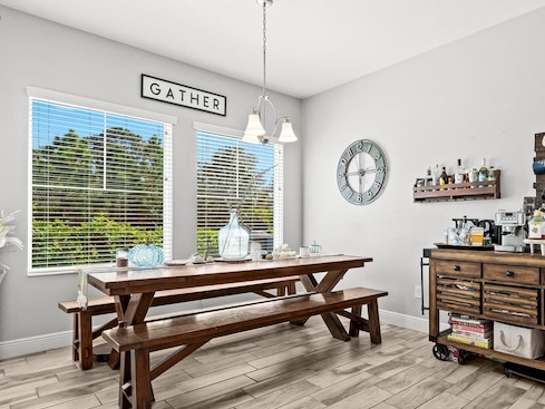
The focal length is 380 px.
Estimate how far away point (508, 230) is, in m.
2.791
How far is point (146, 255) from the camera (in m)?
2.494
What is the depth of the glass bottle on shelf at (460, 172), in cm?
342.4
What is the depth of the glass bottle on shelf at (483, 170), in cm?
324.0
